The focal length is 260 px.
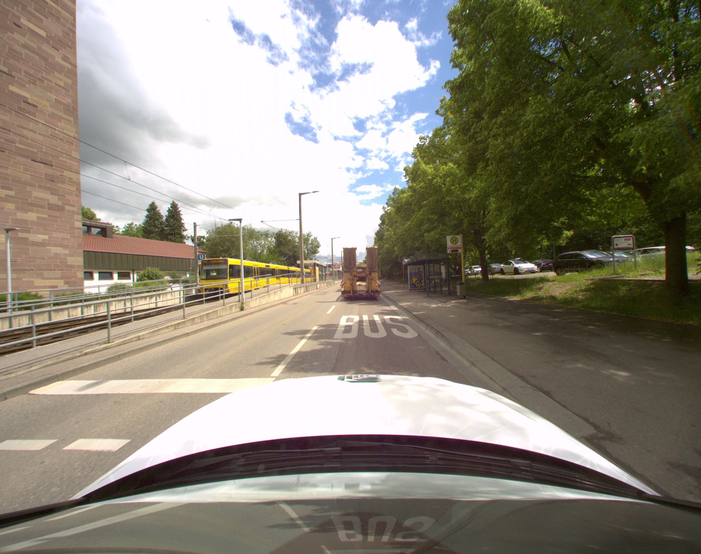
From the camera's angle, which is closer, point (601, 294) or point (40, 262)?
point (601, 294)

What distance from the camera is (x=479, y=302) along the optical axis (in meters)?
11.4

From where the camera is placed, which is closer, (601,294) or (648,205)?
(648,205)

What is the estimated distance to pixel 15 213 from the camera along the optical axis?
17083mm

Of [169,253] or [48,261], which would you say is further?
[169,253]

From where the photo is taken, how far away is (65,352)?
16.6ft

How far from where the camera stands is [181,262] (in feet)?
106

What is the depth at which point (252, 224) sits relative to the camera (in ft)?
201

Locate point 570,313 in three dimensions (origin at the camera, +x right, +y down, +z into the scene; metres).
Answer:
(6.46, 1.11, 7.86)

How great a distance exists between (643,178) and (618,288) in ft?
21.5

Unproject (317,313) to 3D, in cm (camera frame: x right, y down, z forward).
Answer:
(-164, 162, 1131)

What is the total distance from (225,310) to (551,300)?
13230 millimetres

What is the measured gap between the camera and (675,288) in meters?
7.66

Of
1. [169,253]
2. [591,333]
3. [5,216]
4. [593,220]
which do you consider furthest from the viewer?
[169,253]

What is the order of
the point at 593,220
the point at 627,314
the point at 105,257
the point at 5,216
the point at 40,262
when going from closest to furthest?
the point at 627,314 → the point at 593,220 → the point at 5,216 → the point at 40,262 → the point at 105,257

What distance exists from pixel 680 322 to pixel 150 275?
1339 inches

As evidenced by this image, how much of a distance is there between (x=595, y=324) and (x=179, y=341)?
10.1 m

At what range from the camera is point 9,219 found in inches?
664

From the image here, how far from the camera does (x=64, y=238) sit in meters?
19.4

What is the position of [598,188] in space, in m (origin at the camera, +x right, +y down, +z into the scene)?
(5.49, -1.94, 5.93)

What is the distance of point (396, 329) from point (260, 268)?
23973 mm

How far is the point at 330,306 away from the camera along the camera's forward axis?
14.0 m

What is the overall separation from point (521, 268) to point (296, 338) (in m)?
27.6
